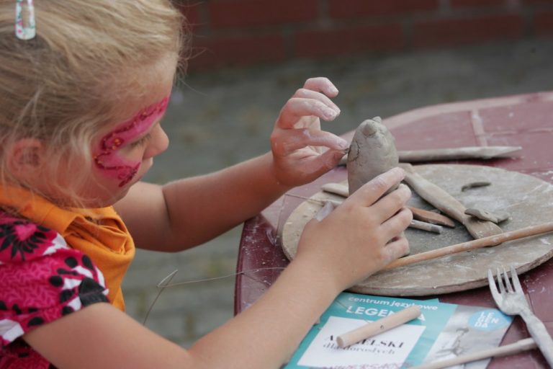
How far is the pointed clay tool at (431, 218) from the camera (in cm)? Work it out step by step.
Opposite edges: (411, 212), (454, 223)
Real size parallel to the image plane: about 4.2 cm
Size in pixels = sqrt((454 - 411)^2 + (223 - 212)^2) = 44 px
Focal length: about 1480 px
Depth = focal length * real size / size in pixels = 1480 * 4.2 / 44 = 141.3 cm
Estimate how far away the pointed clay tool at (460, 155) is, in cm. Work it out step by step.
Opposite edges: (398, 155), (521, 149)
Real size parallel to the image plane: about 12.9 cm
Size in pixels = sqrt((521 - 398)^2 + (155 - 149)^2) = 123 px
Depth = focal length * real size / size in pixels = 1480 * 12.9 / 123 = 155.2 cm
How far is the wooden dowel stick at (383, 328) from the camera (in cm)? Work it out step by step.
Opposite edges: (336, 344), (420, 310)
Real size parallel to the image plane: about 7.6 cm
Size in pixels = sqrt((420 - 336)^2 + (344 - 310)^2) = 91 px
Depth = focal length * real size / size in pixels = 1480 * 7.6 / 91 = 123.6 cm
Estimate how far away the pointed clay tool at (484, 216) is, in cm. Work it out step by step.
Opposite edges: (464, 211), (510, 218)
Real size parallel to the image plane: about 4.3 cm
Size in pixels = sqrt((510 - 464)^2 + (218 - 211)^2) = 47 px
Depth = focal length * real size / size in pixels = 1480 * 4.3 / 47 = 135.4 cm
